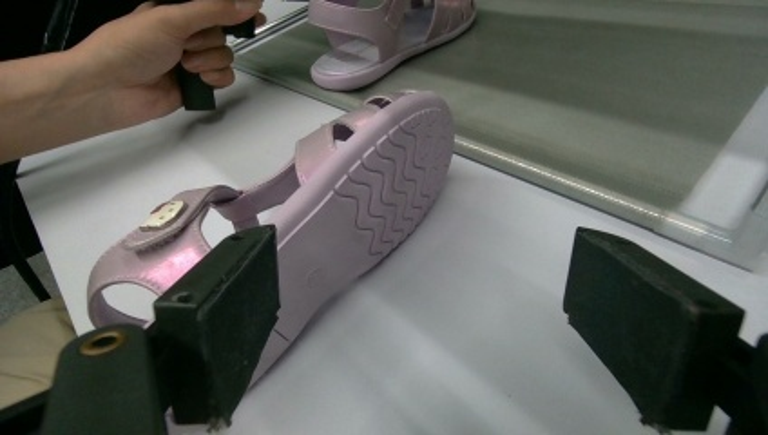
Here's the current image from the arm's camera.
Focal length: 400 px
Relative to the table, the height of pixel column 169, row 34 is 77 millimetres.
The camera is 147 millimetres above the table.
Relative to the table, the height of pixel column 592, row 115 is 0 millimetres.
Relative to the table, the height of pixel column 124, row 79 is 59 millimetres.
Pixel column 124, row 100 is 45 millimetres above the table.
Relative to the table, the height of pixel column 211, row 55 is 51 millimetres.
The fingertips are 62 millimetres off the table.
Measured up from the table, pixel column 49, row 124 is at 50 millimetres.
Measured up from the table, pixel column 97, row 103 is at 51 millimetres.
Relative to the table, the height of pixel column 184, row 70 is 46 millimetres.
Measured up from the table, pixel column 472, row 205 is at 0 millimetres.
